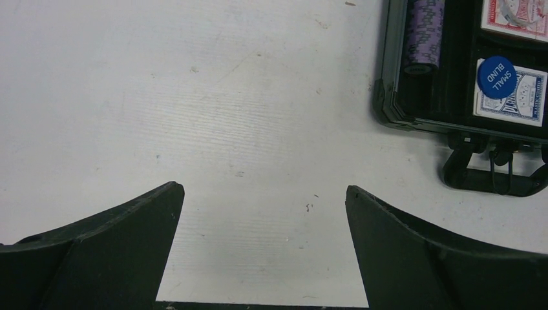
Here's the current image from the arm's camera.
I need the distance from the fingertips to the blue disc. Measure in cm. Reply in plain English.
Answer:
It measures 32.2 centimeters.
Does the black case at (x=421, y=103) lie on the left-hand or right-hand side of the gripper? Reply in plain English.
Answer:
I'd say right.
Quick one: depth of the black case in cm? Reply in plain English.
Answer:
30.8 centimeters or so.
